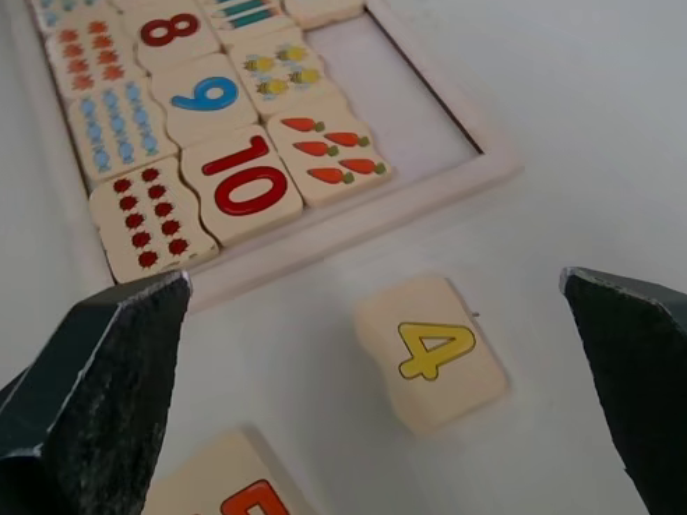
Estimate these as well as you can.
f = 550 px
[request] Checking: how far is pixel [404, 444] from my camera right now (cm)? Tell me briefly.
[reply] Close to 12.7 cm.
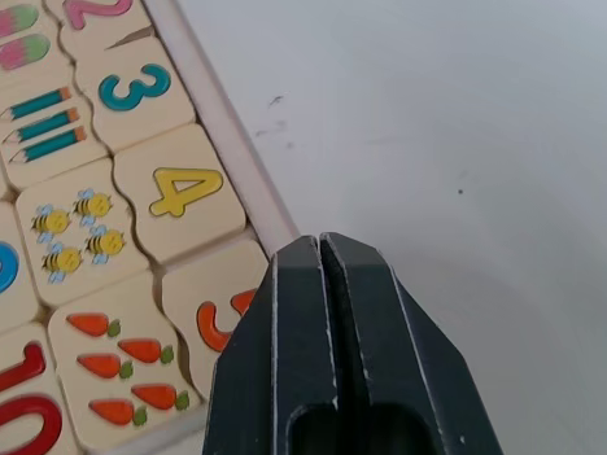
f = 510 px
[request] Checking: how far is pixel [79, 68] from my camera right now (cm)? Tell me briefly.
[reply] Close to 14.8 cm.
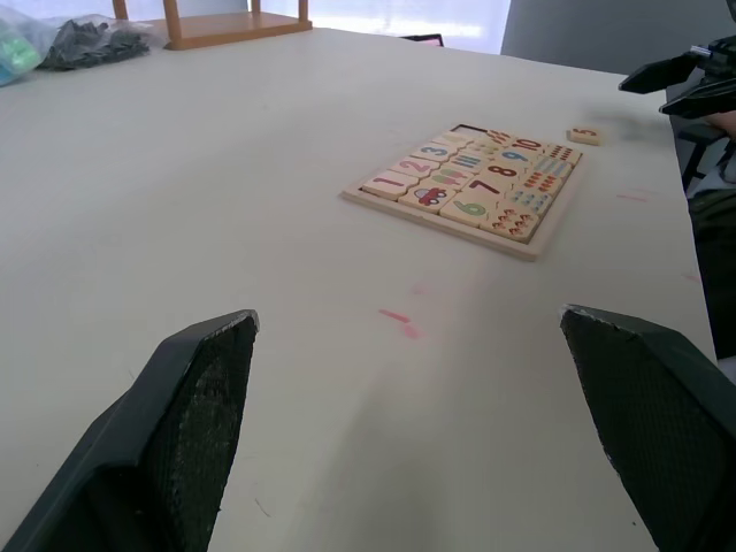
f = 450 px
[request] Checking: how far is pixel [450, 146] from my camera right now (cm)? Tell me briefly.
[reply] Close to 37.8 cm.
